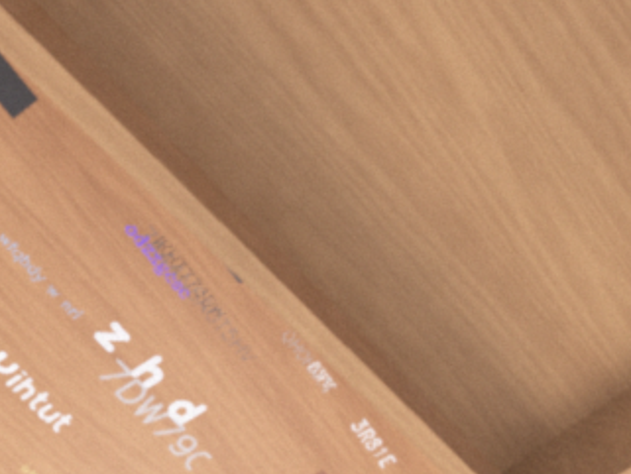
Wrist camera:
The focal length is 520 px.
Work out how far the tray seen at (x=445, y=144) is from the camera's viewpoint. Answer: 6.3 inches
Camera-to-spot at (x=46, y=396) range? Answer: 7.1 inches
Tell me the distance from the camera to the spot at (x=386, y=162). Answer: 6.3 inches
